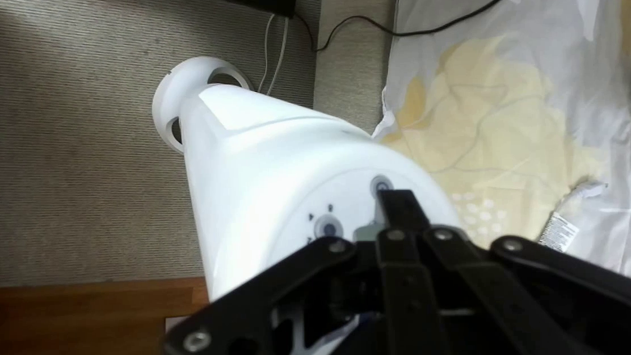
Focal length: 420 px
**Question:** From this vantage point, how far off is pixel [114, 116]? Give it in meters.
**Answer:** 0.977 m

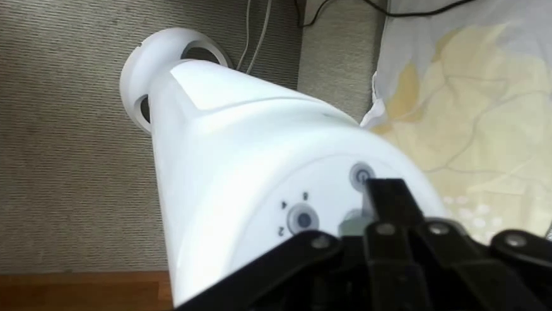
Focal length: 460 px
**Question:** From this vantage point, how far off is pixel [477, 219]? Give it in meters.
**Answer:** 0.538 m

